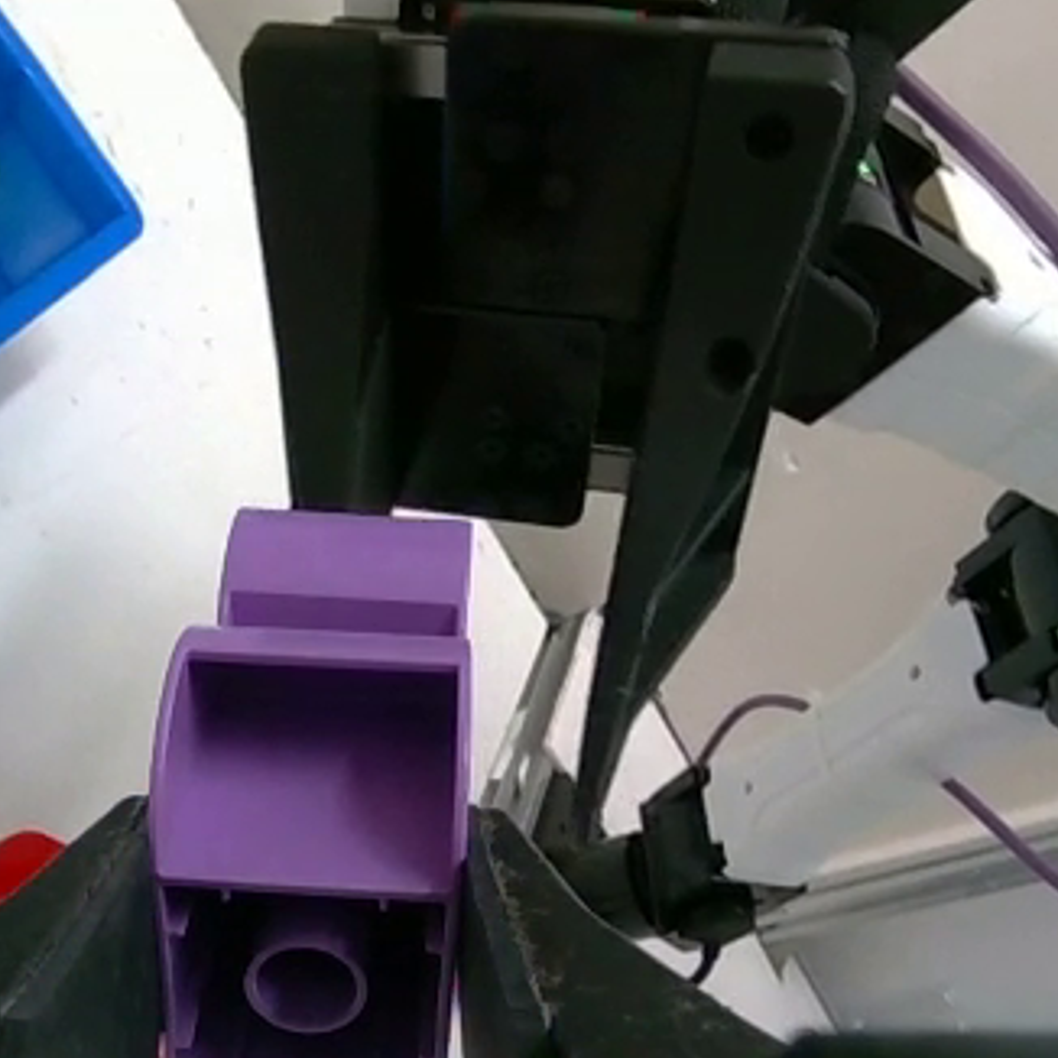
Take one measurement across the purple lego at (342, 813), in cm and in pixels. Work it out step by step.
True size: about 3.3 cm
Edge pixels: (153, 809), (465, 817)
Size in pixels = sqrt((465 - 153)^2 + (817 - 809)^2) = 312 px
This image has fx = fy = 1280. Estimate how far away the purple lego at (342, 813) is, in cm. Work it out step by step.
Distance = focal length * true size / size in pixels = 1280 * 3.3 / 312 = 13.5 cm
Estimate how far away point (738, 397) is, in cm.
19.8
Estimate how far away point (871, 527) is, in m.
0.90
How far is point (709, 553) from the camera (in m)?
0.25
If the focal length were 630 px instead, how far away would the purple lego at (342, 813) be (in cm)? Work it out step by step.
Distance = focal length * true size / size in pixels = 630 * 3.3 / 312 = 6.7 cm
